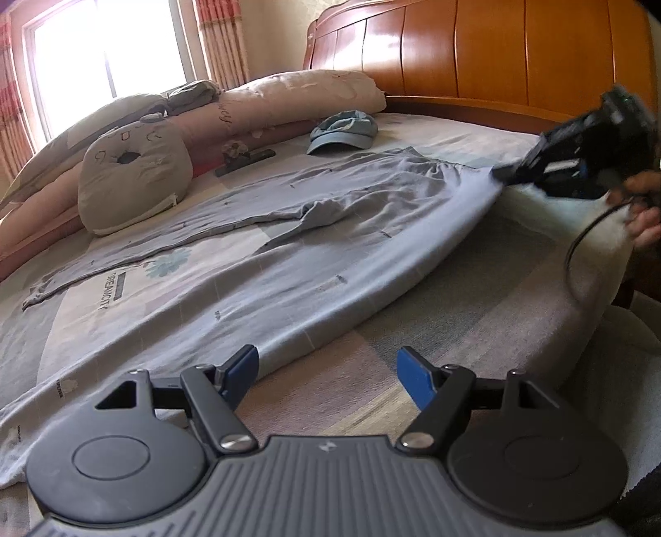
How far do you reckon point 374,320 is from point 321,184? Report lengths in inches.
Approx. 12.3 in.
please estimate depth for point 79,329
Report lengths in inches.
Approx. 11.3 in.
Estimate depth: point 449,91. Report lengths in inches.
Approx. 31.6 in.
